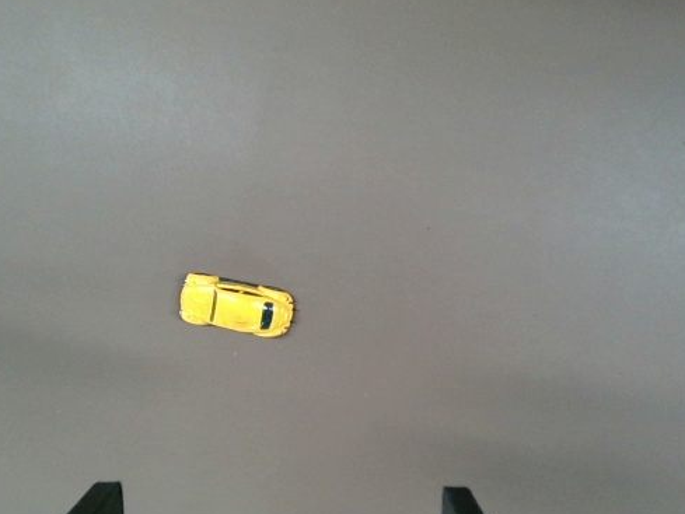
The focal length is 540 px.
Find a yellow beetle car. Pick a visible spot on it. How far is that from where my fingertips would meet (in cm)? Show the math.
Where the fingertips would meet: pixel (287, 497), depth: about 16.4 cm
Yellow beetle car: pixel (212, 299), depth: about 49.4 cm
Forward = object depth - fingertip depth = 49.4 - 16.4 = 33.0 cm
Right of the fingertips: about -9.0 cm
Down from the fingertips: about -6.1 cm
Distance = sqrt(forward^2 + right^2 + down^2) = sqrt(33.0^2 + (-9.0)^2 + (-6.1)^2) = 34.7 cm
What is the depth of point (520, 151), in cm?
48.8
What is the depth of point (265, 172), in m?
0.507
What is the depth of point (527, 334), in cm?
51.2
